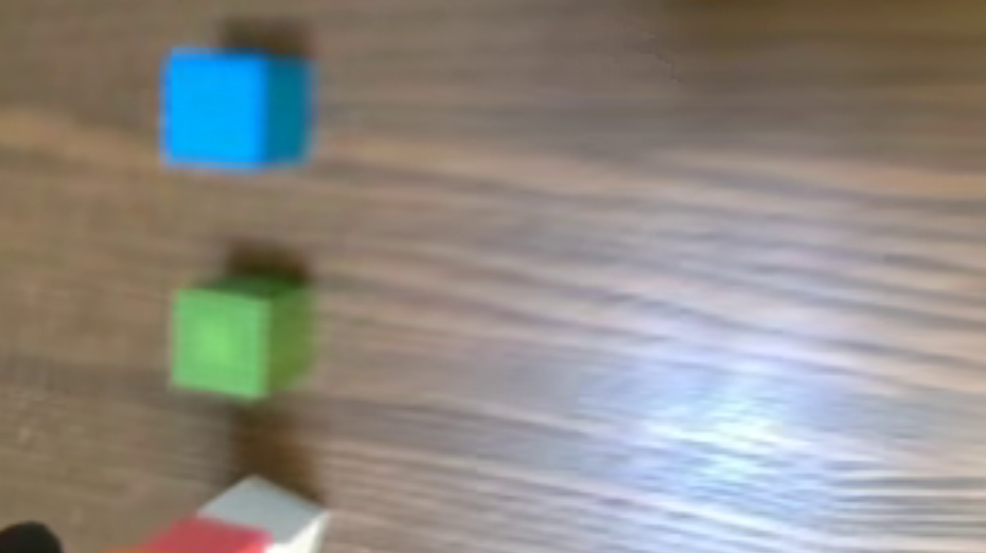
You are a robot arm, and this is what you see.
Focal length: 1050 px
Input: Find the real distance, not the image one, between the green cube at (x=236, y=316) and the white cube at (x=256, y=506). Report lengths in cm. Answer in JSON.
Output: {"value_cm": 5.7}
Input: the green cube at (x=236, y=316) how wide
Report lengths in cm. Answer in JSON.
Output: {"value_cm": 3.6}
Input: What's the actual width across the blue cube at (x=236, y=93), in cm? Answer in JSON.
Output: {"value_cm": 3.7}
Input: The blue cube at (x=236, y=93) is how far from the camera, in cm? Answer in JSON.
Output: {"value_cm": 26.8}
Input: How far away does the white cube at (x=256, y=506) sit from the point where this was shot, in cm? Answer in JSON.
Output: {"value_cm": 29.1}
